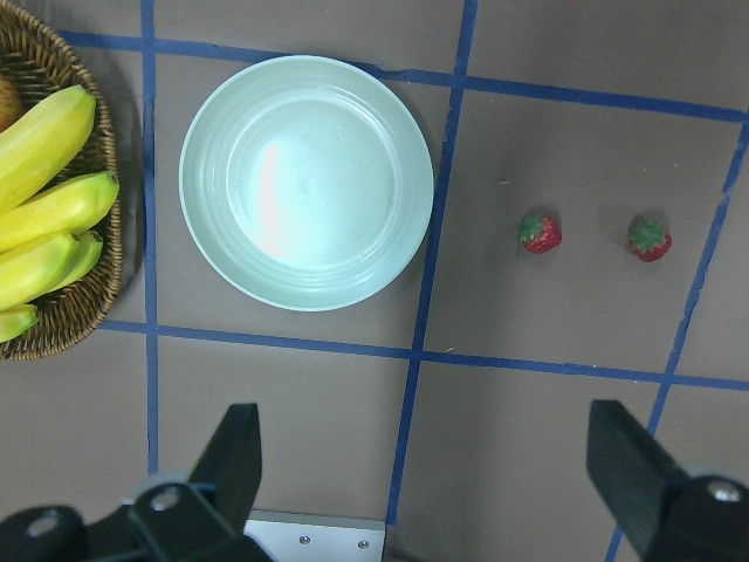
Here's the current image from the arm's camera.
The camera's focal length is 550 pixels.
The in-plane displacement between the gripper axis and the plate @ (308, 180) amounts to 8 centimeters left and 6 centimeters up.
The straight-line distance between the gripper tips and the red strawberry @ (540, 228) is 31 centimeters.
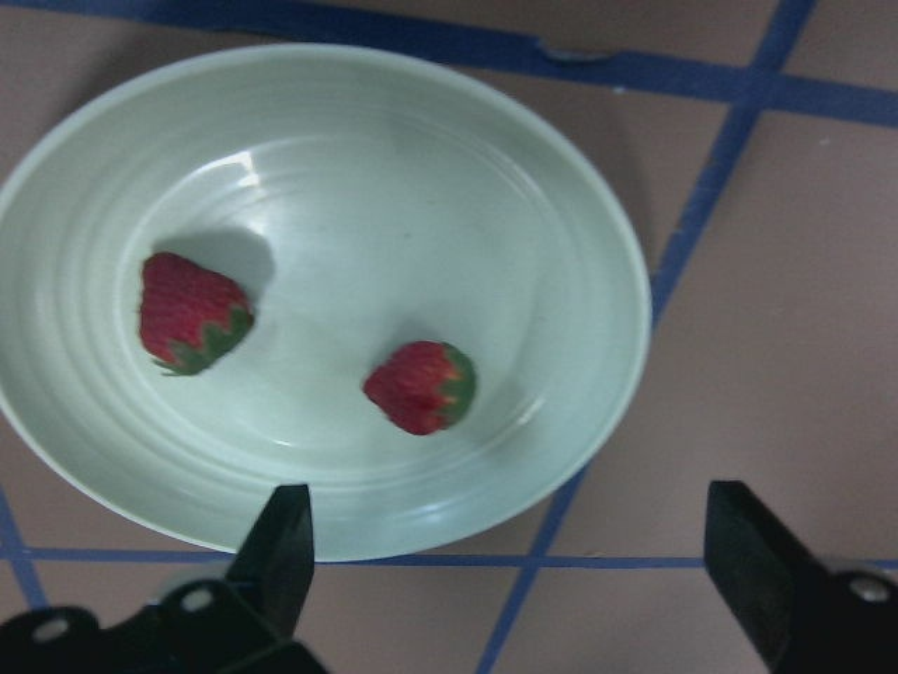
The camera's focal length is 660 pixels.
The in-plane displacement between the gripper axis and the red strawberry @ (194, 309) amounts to 8 centimeters left and 4 centimeters up.
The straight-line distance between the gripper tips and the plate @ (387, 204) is 9 centimeters.
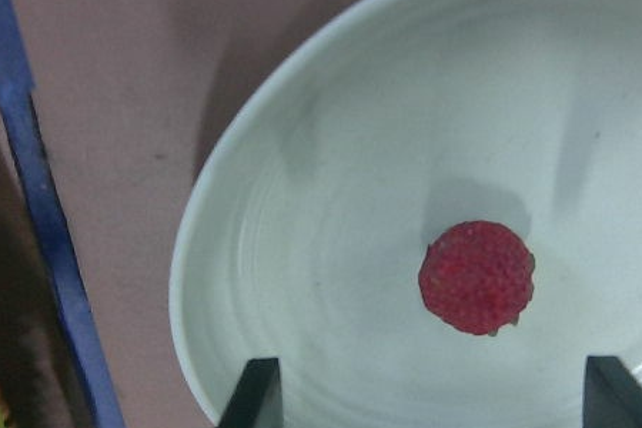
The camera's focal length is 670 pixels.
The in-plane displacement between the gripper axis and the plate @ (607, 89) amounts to 4 centimeters right and 7 centimeters up.
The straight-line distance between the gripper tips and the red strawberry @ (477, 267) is 4 centimeters.
